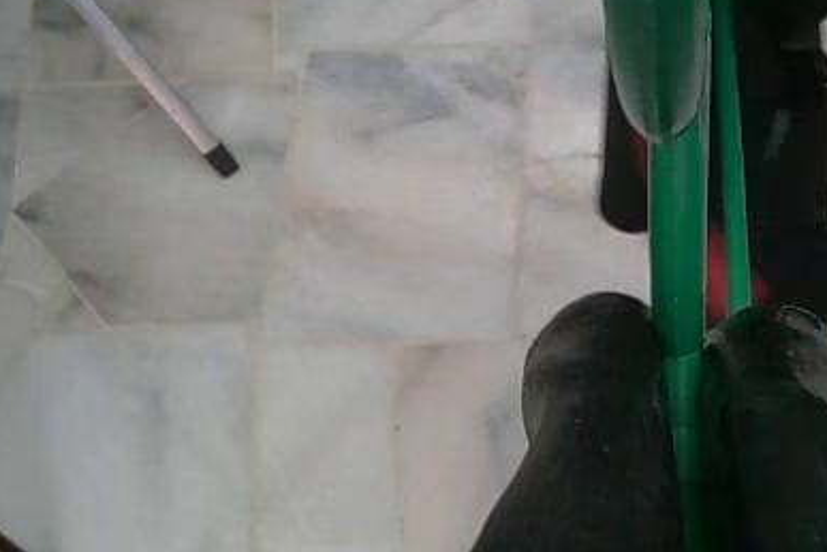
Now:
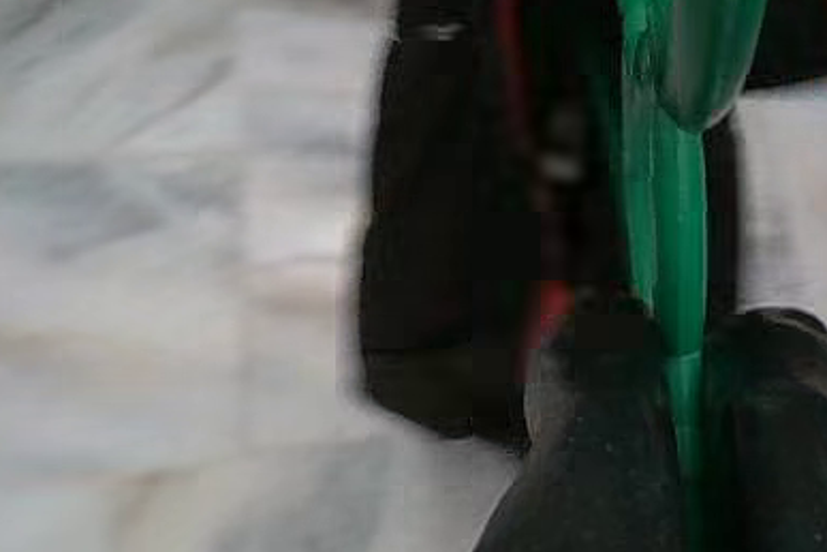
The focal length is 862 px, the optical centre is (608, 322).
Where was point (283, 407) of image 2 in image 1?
[551, 298]
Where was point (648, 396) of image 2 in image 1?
on the gripper
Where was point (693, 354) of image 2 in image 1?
on the gripper
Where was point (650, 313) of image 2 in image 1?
on the gripper
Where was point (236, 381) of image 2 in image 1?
[510, 269]
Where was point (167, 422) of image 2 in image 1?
[449, 301]
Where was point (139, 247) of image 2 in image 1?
[432, 134]
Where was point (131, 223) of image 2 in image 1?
[426, 111]
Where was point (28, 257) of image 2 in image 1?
[340, 139]
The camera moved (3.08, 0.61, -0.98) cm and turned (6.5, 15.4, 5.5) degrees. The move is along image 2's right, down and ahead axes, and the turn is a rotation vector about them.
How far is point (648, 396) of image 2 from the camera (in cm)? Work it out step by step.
Same point in image 1: it moves with the camera, so can't triangulate
Depth ≈ 7.4 cm
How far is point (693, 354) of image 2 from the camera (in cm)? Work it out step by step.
Same point in image 1: it moves with the camera, so can't triangulate
Depth ≈ 8.5 cm
